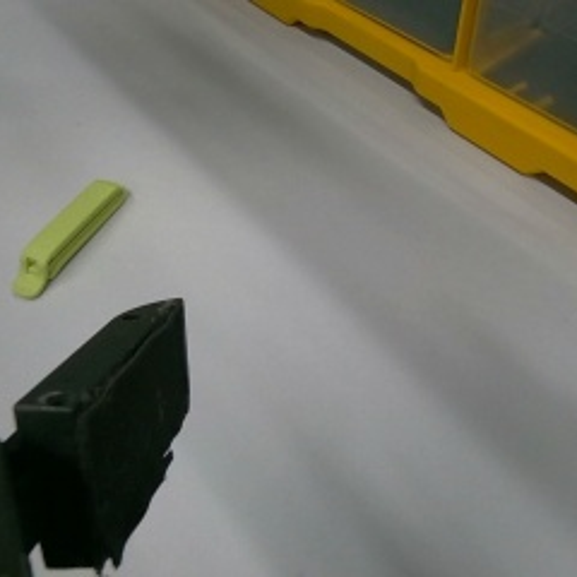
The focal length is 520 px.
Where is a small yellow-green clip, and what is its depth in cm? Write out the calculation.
Pixel: (68, 232)
Endpoints: (14, 291), (113, 183)
Size in the image = sqrt((113 - 14)^2 + (291 - 183)^2) = 147 px
Actual size: about 6.5 cm
Distance = focal length * actual size / size in the image = 520 * 6.5 / 147 = 23.0 cm
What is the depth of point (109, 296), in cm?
21.8
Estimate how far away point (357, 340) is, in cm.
20.1
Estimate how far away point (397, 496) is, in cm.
16.6
